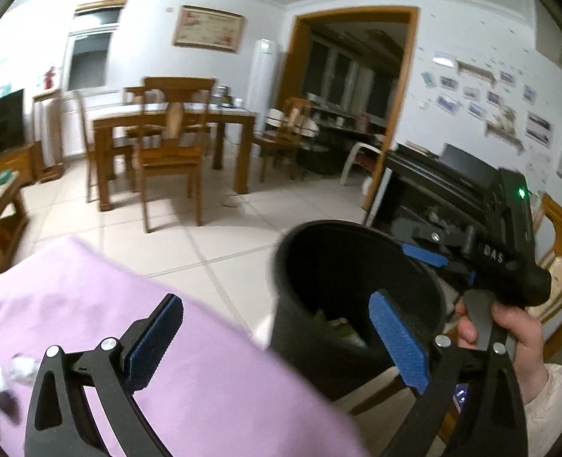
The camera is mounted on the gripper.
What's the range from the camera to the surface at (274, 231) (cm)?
approximately 179.3 centimeters
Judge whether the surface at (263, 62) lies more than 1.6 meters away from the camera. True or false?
true
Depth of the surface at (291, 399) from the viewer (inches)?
approximately 6.2 inches
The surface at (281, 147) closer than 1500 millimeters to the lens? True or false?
false
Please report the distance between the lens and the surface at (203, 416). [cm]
approximately 13.2 centimeters
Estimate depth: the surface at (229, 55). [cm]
approximately 277.8 centimeters
